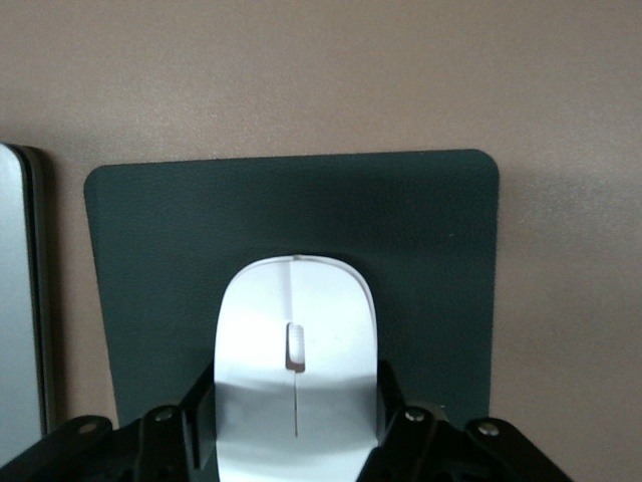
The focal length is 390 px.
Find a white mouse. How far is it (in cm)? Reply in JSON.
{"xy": [295, 348], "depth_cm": 13.6}
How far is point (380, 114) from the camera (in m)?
0.145
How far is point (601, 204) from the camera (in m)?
0.149
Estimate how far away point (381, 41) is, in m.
0.141
